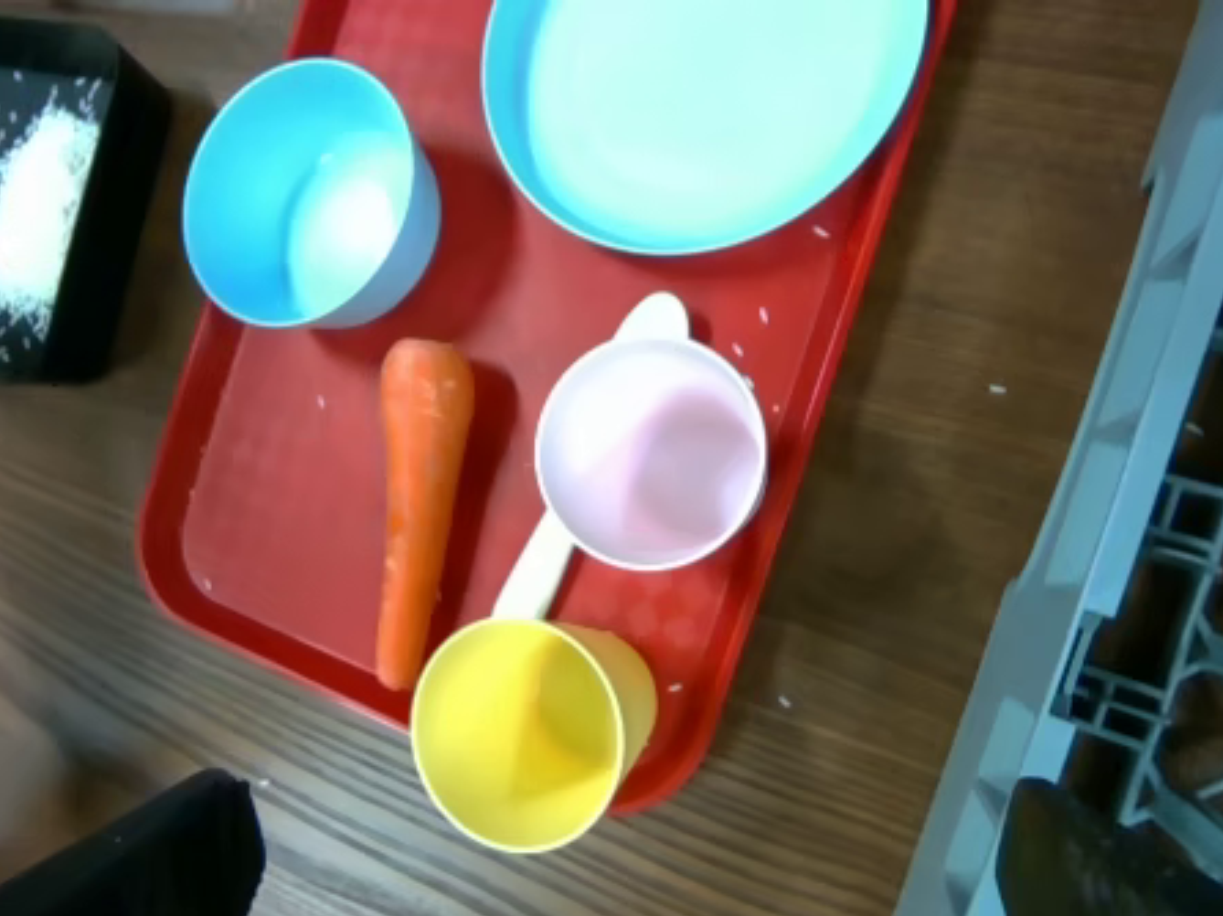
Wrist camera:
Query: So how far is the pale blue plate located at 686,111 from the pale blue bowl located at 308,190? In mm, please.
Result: 189
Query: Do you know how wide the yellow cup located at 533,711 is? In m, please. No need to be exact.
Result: 0.08
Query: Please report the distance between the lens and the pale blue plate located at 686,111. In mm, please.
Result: 375
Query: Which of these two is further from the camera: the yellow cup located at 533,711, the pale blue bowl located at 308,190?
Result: pale blue bowl
